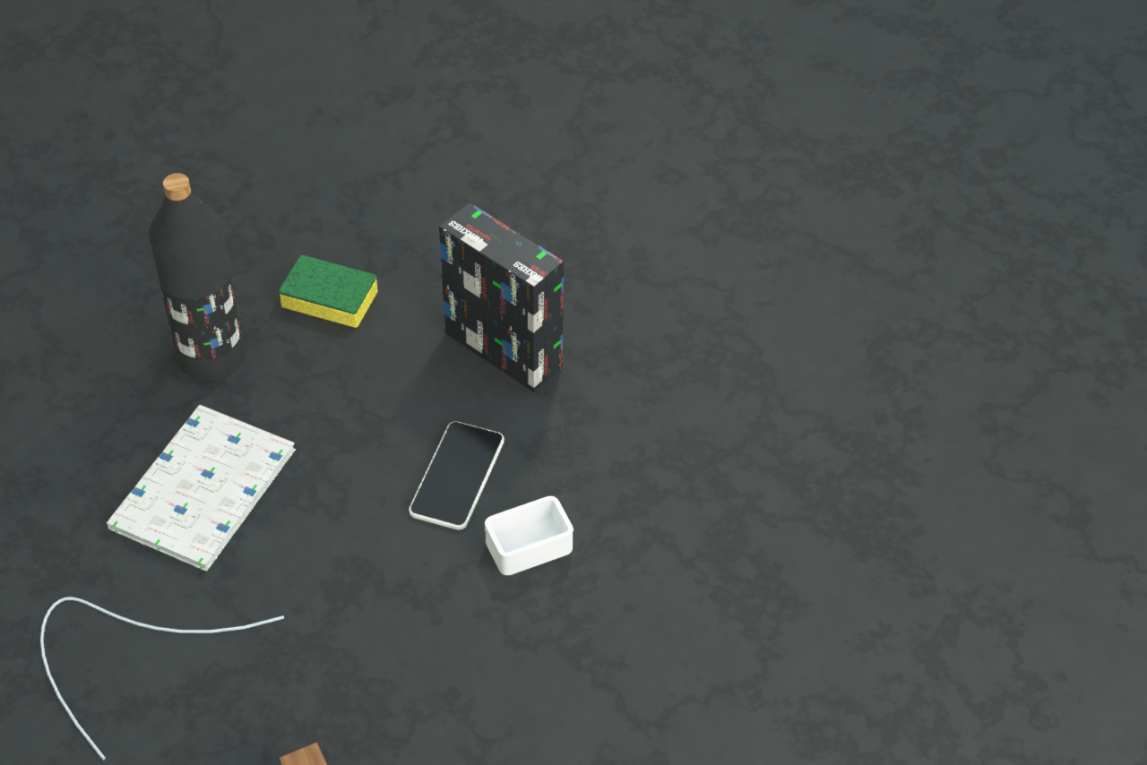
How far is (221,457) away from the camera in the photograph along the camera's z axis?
234.6 centimetres

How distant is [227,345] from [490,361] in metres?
0.34

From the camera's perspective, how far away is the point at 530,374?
2415 millimetres

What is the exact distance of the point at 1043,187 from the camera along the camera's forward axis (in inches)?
105.94

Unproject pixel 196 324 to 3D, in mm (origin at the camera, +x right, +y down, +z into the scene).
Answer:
(-468, -72, 2359)

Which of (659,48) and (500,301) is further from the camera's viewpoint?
(659,48)

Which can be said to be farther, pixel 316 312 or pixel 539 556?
pixel 316 312

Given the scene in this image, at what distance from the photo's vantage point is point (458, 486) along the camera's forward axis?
91.65 inches

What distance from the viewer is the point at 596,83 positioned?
111.02 inches

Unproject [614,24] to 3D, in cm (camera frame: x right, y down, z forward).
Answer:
(6.2, -54.8, 290.8)

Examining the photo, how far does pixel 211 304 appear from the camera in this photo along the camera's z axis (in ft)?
7.68

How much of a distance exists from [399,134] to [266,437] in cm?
58.4

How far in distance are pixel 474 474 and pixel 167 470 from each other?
0.38 m

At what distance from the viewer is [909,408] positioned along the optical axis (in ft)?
7.96

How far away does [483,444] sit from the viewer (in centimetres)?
237.1

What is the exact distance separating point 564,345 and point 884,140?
2.007 feet

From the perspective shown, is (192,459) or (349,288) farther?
(349,288)
